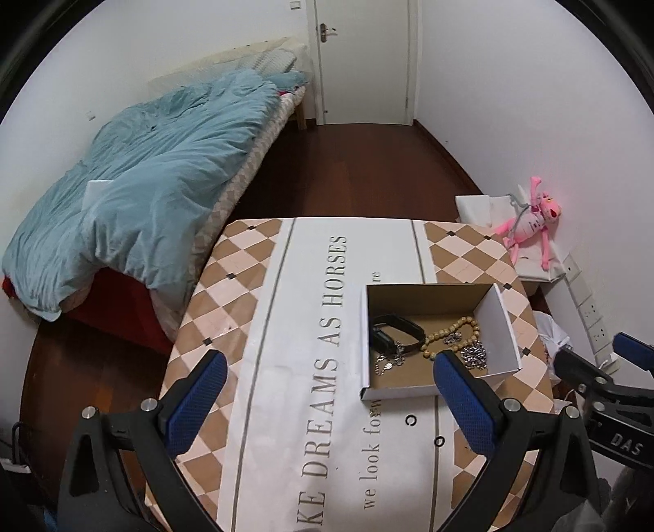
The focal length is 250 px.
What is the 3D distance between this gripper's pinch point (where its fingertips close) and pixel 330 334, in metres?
0.20

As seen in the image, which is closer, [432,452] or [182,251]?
[432,452]

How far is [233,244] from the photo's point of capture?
1.464 ft

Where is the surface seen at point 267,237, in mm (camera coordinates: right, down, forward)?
(-112, -76, 452)

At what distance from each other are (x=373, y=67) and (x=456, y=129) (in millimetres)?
1022

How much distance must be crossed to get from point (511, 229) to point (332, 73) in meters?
1.97

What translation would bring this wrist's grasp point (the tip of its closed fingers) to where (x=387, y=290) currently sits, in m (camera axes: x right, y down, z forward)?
(0.071, -0.020, 0.162)

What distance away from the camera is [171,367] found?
29.8cm

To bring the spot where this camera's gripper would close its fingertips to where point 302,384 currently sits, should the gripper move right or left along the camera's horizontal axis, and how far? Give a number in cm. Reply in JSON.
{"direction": "left", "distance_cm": 3.1}

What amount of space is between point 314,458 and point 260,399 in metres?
0.10

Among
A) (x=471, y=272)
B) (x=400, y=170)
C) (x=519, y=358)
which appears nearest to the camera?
(x=519, y=358)

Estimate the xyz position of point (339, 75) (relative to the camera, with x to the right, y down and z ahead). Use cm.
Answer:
(10.4, -178.4, 167.6)

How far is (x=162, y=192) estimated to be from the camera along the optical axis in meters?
0.36

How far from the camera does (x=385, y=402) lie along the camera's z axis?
265 millimetres

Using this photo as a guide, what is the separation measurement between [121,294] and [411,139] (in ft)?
7.19

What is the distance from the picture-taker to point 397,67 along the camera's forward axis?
1.57 metres

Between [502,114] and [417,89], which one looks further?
[417,89]

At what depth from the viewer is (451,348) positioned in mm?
291

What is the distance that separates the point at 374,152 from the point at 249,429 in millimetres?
1808

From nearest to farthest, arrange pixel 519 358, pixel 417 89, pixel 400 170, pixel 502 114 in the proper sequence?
pixel 519 358 < pixel 502 114 < pixel 400 170 < pixel 417 89

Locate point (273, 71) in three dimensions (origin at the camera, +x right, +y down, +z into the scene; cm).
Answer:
(-44.6, -167.4, 149.4)

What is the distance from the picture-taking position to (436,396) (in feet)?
0.86

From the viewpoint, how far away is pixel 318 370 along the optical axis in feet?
0.97

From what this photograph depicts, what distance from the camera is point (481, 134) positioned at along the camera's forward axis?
3.334ft

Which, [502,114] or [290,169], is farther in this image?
[290,169]

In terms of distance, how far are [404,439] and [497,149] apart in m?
1.30

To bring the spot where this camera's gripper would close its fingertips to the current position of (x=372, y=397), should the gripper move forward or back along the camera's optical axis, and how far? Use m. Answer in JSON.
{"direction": "forward", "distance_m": 0.121}
